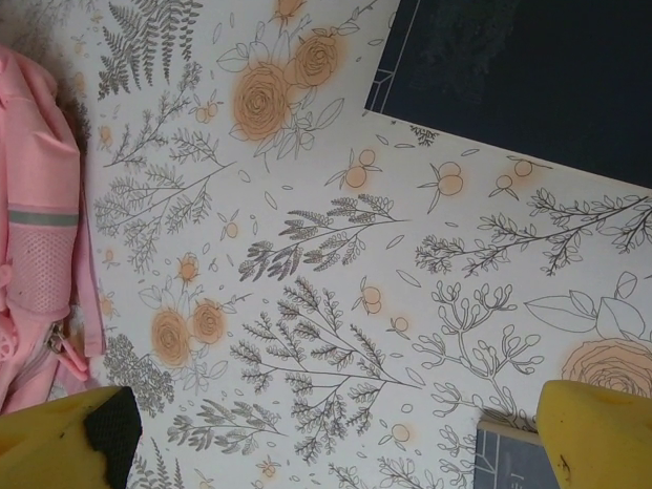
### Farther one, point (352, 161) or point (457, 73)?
point (352, 161)

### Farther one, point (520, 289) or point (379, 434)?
point (379, 434)

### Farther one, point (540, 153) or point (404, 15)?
point (404, 15)

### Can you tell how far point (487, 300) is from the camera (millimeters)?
177

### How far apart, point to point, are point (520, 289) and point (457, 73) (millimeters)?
95

